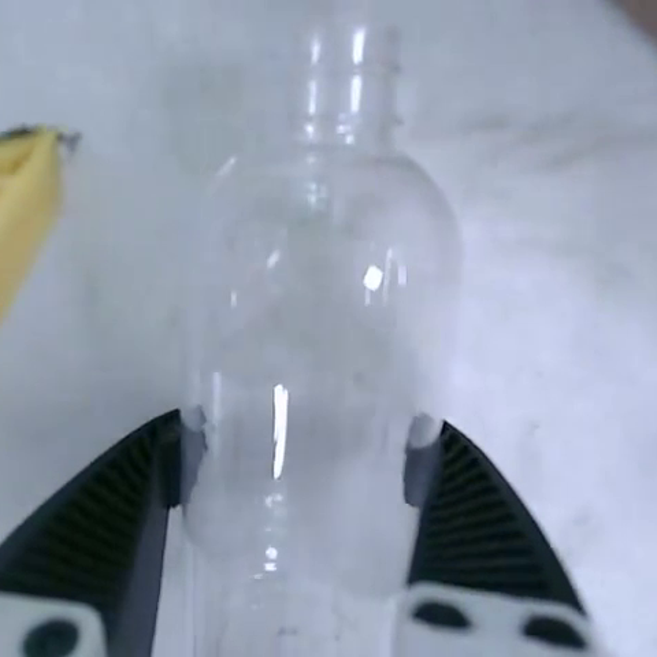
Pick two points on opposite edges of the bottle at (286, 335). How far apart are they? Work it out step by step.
True size ≈ 5.2 cm
Opposite edges: (186, 331), (450, 344)
Apparent size = √((450 - 186)² + (344 - 331)²) = 264 px
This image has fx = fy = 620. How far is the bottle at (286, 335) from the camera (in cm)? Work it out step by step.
Distance = focal length · true size / apparent size = 620 · 5.2 / 264 = 12.2 cm
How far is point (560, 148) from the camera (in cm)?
10.9
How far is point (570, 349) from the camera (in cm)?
12.2
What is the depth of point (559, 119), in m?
0.108
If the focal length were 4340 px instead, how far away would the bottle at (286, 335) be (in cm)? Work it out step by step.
Distance = focal length · true size / apparent size = 4340 · 5.2 / 264 = 85.5 cm
